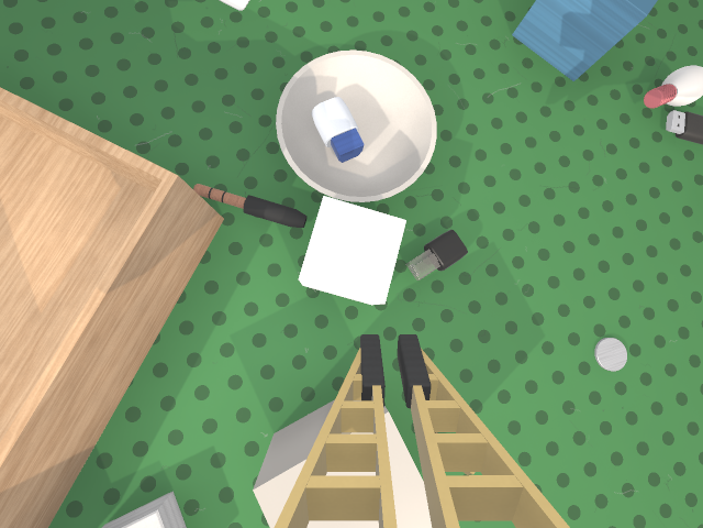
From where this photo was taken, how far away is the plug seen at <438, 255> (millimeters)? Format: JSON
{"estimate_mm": 191}
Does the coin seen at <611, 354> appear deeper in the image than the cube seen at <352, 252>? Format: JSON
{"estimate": true}
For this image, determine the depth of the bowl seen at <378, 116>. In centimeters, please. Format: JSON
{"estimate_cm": 20.9}
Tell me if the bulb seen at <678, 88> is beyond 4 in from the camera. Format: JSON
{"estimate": true}
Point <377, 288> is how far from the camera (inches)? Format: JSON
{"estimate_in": 6.2}
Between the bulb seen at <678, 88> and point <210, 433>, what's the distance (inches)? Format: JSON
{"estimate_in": 13.8}
